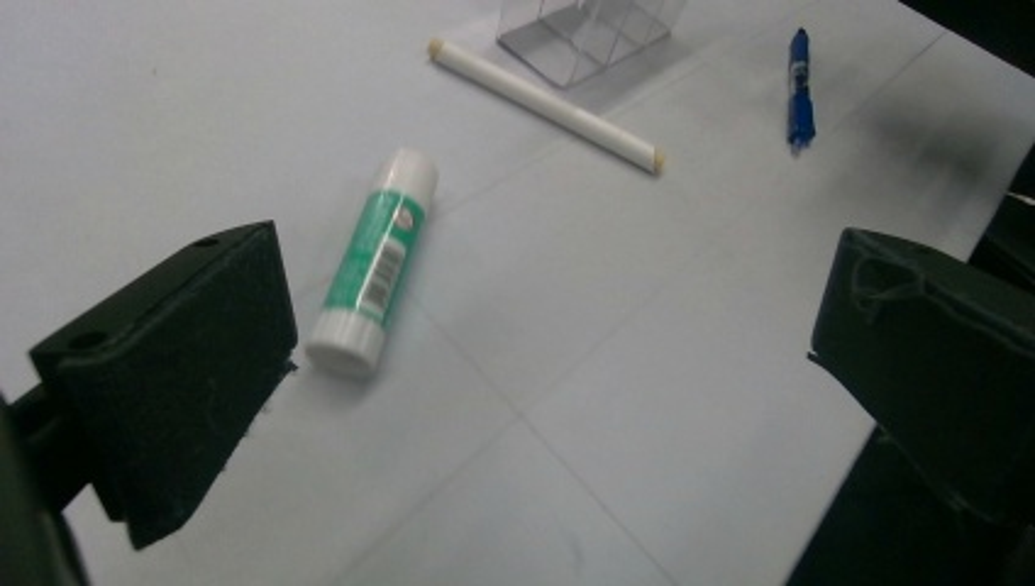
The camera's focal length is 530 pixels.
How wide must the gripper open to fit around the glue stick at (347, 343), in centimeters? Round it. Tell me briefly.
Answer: The true width of the glue stick at (347, 343) is 2cm.
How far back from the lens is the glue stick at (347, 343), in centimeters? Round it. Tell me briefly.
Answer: Relative to the camera, the glue stick at (347, 343) sits at a depth of 18cm.
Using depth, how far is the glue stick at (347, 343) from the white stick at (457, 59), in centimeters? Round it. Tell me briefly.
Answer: The glue stick at (347, 343) and the white stick at (457, 59) sit about 19cm from each other.
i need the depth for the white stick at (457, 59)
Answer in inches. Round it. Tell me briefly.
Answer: From where the picture was taken, the white stick at (457, 59) is about 12in away.
